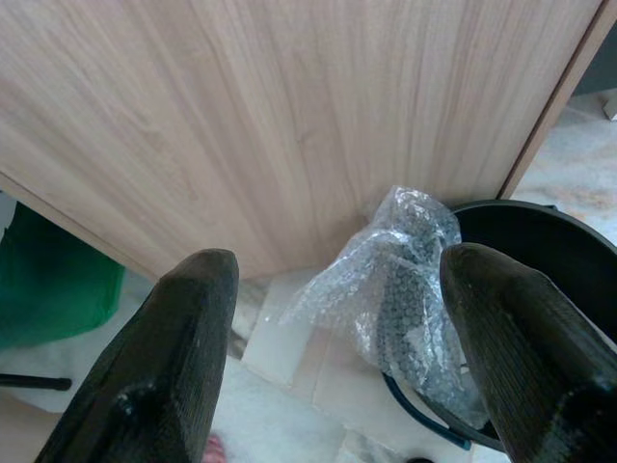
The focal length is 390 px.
Is the separation between point 360,182 and the camera under 900 millimetres? Write 1 for yes and 0 for no.
=> 1
How far from the camera would you say point 273,223 is in millimetres? Roughly is fine.
=> 537 millimetres.
Say the depth of point 258,287. I need it in millimetres. Roughly is fine.
=> 782 millimetres.
Taking depth into account, what's the distance between point 273,223 and point 268,63 in millimetres? Roughly is fine.
=> 262 millimetres.
Which is the more distant of point 416,240 and point 268,63?
=> Point 416,240.
At what distance from the camera does point 197,55 appear in millimetres? Roughly is fine.
=> 290 millimetres.
Can you tell how far point 5,108 is from the camera in millimetres? Roughly is fine.
=> 304 millimetres.
